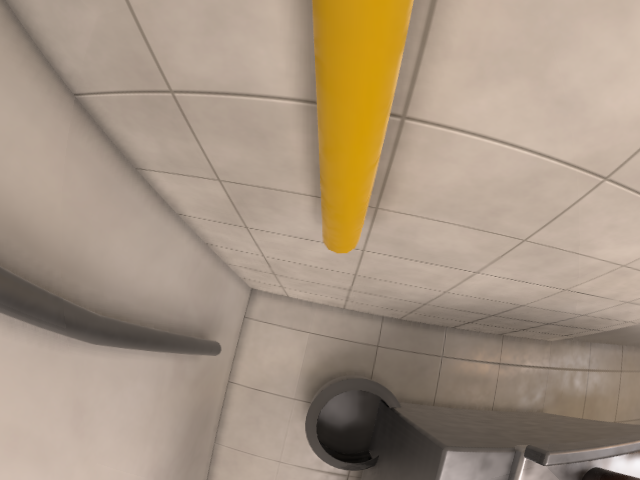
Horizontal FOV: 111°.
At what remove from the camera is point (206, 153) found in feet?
1.422

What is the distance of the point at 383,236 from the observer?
0.576m

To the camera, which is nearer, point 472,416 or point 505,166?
point 505,166

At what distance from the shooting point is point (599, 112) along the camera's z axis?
0.201m

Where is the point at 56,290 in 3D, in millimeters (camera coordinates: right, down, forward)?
(-386, 74, 373)

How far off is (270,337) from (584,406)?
1.671 m

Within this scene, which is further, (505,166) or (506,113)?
(505,166)

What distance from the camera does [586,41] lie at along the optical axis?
0.151 meters

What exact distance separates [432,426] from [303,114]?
79.5 cm

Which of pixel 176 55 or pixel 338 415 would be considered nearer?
pixel 176 55

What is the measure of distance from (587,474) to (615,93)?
74.9 cm

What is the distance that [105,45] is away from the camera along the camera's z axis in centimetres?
25.1

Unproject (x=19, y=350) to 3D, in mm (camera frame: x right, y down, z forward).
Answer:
(-408, 150, 299)

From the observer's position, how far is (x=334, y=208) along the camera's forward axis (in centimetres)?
36.9

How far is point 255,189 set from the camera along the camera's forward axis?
511 millimetres

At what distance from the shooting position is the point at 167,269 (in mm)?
707

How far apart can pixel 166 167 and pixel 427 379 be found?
1.299 meters

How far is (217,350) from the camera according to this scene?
0.949 metres

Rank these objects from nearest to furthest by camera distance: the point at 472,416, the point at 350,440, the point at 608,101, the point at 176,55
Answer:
the point at 608,101 → the point at 176,55 → the point at 472,416 → the point at 350,440

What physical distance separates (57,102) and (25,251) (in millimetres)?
198

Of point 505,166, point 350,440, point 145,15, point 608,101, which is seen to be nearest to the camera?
point 608,101

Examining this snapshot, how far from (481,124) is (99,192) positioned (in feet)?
1.739

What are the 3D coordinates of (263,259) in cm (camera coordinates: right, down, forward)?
(-15.8, 5.5, 91.5)
